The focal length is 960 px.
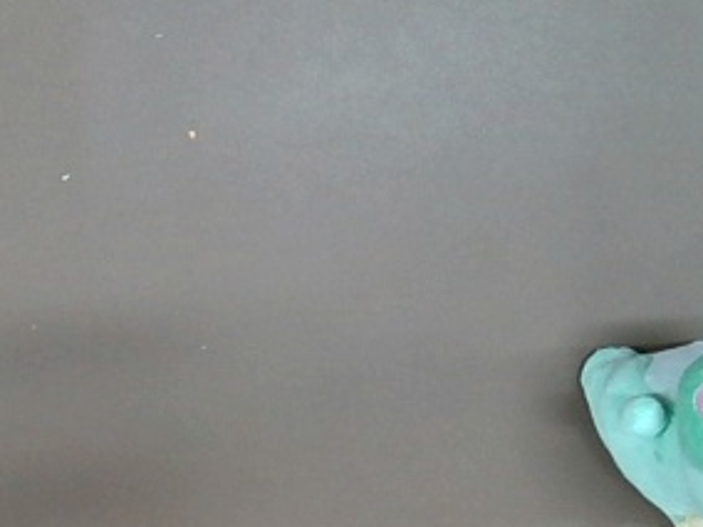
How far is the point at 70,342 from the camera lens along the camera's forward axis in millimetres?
605

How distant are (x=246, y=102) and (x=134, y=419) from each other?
21.5 centimetres

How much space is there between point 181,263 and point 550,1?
0.273m

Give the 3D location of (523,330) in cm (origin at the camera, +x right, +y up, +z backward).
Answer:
(10.8, -4.4, -63.8)

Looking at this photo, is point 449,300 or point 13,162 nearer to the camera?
point 13,162

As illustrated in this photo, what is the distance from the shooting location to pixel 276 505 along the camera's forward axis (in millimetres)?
631

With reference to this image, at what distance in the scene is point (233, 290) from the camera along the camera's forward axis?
614 mm

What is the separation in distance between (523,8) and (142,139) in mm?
243

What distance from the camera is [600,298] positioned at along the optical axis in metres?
0.642

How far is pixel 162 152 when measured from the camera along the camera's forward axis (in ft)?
1.970

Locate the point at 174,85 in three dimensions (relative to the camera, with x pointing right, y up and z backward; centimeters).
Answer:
(-11.0, 10.9, -59.8)

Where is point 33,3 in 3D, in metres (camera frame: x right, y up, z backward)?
(-0.194, 0.158, -0.583)

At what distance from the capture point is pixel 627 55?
0.629m

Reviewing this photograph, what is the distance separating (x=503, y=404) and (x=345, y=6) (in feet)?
0.887

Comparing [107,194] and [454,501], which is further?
[454,501]

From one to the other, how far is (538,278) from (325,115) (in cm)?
17.0

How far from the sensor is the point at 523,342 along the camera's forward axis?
640 mm

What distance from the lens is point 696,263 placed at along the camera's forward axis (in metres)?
0.647

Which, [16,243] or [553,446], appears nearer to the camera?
[16,243]

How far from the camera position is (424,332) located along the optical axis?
0.631 metres

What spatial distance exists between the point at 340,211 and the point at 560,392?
187 mm
